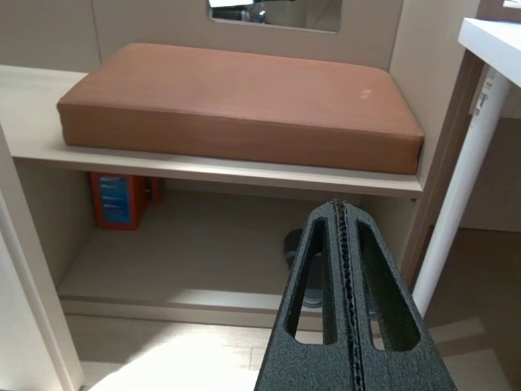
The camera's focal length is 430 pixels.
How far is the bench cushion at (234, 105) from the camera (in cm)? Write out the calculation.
Real span ≈ 66.1 cm
Edge pixels: (69, 91), (416, 121)
Span in the image = √((416 − 69)² + (121 − 91)²) = 348 px
Distance = focal length × real span / span in the image = 430 × 66.1 / 348 = 81.7 cm
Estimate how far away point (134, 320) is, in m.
1.020
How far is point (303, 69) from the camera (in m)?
1.044
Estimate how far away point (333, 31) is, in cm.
110.6
